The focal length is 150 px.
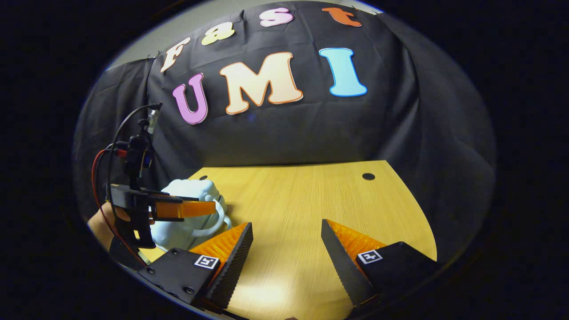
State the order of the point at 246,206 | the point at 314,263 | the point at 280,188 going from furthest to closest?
the point at 280,188, the point at 246,206, the point at 314,263

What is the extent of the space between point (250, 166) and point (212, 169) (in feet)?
0.83

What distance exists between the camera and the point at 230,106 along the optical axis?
0.62 metres

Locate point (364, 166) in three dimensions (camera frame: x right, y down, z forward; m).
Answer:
(0.399, 0.018, 0.631)

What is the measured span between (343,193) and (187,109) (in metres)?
0.92

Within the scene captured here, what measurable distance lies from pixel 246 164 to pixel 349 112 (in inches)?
24.53

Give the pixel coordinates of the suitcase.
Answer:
(175, 234)

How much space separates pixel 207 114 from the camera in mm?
645

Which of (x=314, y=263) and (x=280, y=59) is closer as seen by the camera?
(x=314, y=263)

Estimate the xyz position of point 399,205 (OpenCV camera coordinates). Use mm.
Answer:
(404, 164, 359)

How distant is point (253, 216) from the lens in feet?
1.45

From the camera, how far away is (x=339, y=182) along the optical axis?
0.55 metres

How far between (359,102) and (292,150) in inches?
17.17

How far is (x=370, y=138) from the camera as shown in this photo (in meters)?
0.64

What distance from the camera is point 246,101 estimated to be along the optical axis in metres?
0.62

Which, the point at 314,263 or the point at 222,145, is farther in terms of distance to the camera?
the point at 222,145

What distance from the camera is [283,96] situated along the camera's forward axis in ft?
1.95

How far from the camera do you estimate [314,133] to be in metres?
0.66
